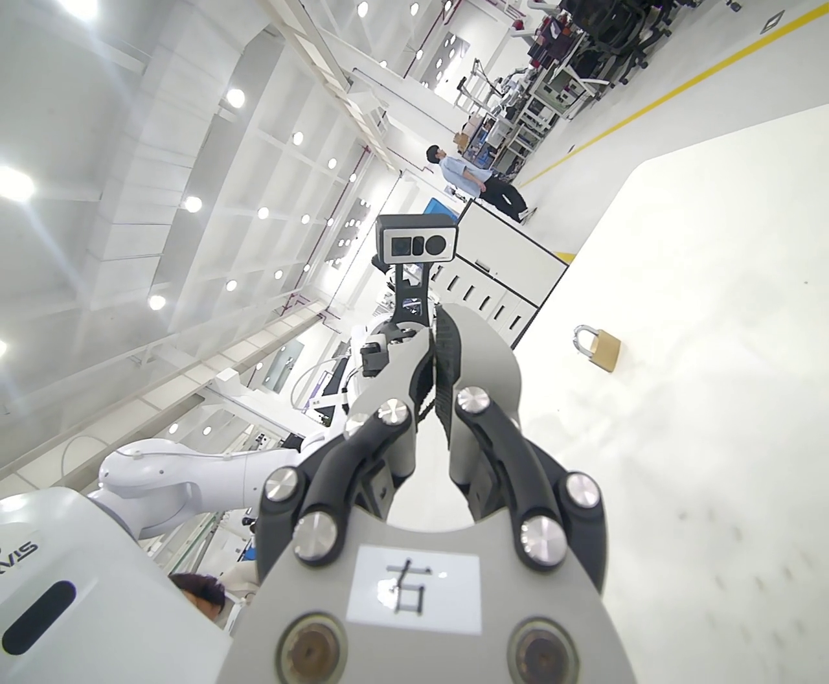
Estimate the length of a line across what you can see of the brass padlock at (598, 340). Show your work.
True size ~ 4.1 cm
Endpoints: (588, 358), (605, 331)
Apparent size = sqrt((605 - 588)**2 + (358 - 331)**2) = 32 px
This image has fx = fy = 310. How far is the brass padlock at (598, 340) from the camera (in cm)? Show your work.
Depth = focal length * true size / apparent size = 310 * 4.1 / 32 = 39.7 cm
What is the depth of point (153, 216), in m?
3.14
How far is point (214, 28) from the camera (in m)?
2.65
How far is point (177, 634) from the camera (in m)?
0.28
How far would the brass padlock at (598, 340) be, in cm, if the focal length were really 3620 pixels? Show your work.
Depth = focal length * true size / apparent size = 3620 * 4.1 / 32 = 463.8 cm
